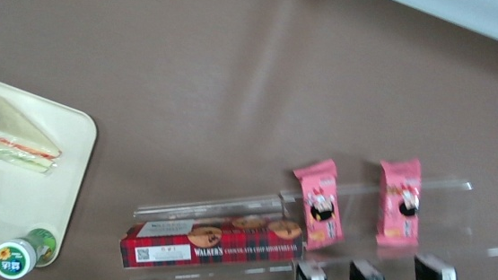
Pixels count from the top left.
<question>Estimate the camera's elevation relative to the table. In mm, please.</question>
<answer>555 millimetres.</answer>
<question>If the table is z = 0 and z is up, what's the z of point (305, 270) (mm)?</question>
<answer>123 millimetres.</answer>
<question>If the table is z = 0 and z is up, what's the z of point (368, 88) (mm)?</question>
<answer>0 millimetres.</answer>
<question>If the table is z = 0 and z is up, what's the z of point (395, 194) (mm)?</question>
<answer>66 millimetres.</answer>
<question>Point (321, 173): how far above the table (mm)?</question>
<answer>62 millimetres.</answer>
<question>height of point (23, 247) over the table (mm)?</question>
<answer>84 millimetres.</answer>
